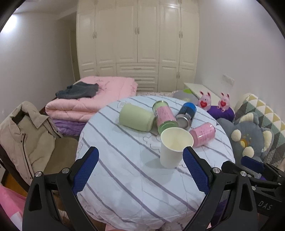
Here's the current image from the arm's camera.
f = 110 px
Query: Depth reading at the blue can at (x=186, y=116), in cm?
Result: 34.2
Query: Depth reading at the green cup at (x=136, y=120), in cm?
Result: 34.2
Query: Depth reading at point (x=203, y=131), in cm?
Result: 28.0
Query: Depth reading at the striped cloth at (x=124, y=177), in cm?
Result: 22.4
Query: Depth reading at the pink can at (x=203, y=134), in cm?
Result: 27.5
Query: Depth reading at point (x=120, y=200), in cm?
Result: 17.7
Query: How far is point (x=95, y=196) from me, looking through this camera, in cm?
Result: 17.7
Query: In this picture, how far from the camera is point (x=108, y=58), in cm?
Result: 178.5
